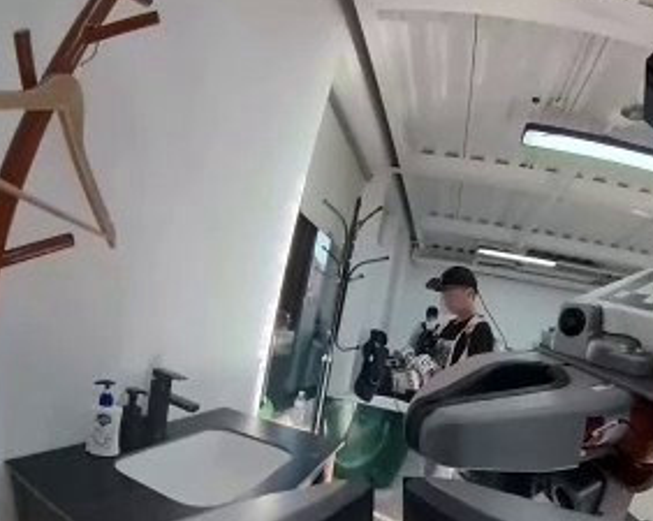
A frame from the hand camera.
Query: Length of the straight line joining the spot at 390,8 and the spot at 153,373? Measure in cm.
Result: 187 cm
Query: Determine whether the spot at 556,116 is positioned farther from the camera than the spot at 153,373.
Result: yes
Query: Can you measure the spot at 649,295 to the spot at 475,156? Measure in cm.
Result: 308 cm
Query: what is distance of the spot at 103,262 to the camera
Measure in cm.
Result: 77 cm
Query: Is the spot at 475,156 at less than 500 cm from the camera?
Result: yes
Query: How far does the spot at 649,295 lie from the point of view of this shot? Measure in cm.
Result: 14 cm
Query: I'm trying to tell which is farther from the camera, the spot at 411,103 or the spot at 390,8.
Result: the spot at 411,103
